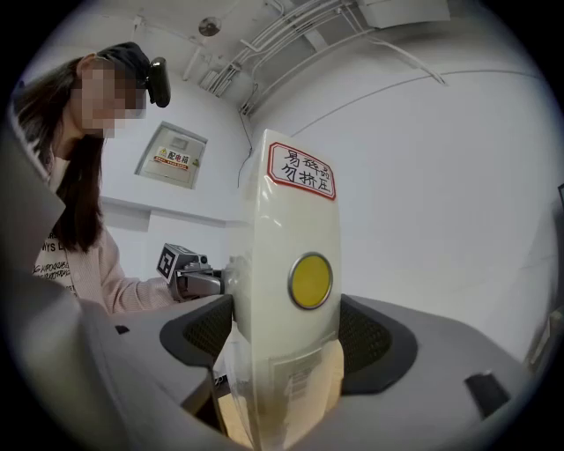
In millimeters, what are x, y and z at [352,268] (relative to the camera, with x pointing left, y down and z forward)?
(-307, 189, 540)

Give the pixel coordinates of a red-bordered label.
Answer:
(301, 172)

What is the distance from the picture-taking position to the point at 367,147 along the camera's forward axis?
1.822 feet

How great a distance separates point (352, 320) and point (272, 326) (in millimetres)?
53

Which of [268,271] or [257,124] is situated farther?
[257,124]

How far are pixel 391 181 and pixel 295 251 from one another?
0.65 metres

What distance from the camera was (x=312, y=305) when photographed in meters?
0.08

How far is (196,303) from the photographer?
0.07 metres

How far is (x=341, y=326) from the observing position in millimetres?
84

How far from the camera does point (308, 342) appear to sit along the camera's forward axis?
75 mm

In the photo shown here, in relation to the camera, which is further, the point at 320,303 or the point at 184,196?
the point at 184,196

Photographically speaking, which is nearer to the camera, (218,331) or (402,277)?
(218,331)

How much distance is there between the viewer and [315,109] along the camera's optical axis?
0.79 metres

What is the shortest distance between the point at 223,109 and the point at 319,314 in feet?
5.96

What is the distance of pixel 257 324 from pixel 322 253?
6.1cm

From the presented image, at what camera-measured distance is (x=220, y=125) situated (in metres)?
1.07

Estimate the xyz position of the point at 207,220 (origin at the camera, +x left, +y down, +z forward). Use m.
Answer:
(0.566, -0.039, 0.917)

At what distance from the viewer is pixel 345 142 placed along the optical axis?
639mm
